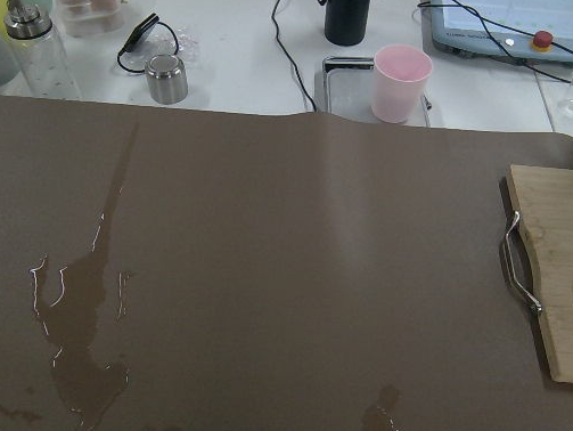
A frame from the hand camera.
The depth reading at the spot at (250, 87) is 829 millimetres.
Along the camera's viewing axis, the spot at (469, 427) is 423 millimetres out.
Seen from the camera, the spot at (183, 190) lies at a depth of 566 millimetres.
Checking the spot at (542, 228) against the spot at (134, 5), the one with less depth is the spot at (542, 228).
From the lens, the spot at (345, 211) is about 553 millimetres away.
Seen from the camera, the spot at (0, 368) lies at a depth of 447 millimetres.
